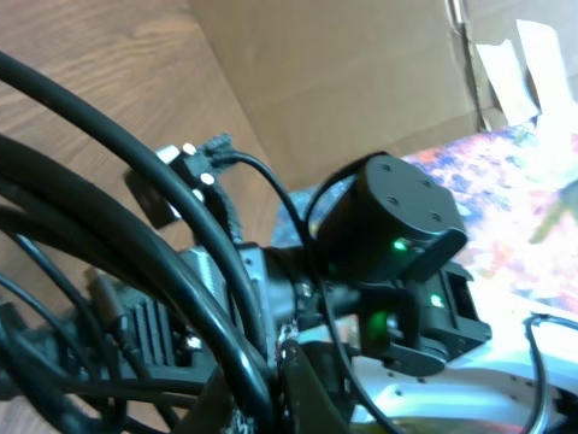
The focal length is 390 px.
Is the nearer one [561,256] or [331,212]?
[331,212]

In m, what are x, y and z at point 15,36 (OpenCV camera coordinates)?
(-0.249, -0.163, 0.341)

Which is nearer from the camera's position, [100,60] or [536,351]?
[536,351]

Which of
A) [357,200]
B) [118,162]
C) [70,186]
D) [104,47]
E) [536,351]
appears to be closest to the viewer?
[70,186]

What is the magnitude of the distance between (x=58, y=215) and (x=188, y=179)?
0.14m

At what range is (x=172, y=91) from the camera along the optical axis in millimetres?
578

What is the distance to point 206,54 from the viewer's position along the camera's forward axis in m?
0.73

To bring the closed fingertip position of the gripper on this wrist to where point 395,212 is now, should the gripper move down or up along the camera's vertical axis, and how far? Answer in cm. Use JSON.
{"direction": "up", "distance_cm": 3.6}

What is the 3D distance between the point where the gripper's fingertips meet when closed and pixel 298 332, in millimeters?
138

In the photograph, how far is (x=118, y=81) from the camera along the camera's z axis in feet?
1.52

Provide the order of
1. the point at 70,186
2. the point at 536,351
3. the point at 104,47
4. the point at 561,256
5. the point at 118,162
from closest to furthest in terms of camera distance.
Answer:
the point at 70,186, the point at 536,351, the point at 118,162, the point at 104,47, the point at 561,256

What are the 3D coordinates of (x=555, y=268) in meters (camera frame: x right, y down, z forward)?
(0.652, 0.126, 0.978)

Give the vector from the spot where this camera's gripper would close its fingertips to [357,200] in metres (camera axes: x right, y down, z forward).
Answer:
(0.041, -0.043, 0.116)

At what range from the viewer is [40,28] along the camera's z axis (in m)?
0.37

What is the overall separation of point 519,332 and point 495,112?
60.2 cm

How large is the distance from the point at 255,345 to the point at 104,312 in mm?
103

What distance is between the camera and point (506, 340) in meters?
0.29

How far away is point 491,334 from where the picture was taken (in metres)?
0.28

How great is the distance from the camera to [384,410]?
1.222 ft

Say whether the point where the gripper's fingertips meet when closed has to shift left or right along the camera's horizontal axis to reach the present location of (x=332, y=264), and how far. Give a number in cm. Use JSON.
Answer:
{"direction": "right", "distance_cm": 3.1}

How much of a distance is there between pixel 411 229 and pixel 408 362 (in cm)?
10.6

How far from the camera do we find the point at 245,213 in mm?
687

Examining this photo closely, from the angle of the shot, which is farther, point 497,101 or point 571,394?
point 497,101

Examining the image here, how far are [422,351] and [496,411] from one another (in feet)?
0.63

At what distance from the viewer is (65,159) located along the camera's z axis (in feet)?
1.17

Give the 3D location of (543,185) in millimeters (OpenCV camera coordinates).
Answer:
(548, -69, 861)

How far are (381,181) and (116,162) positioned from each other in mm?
318
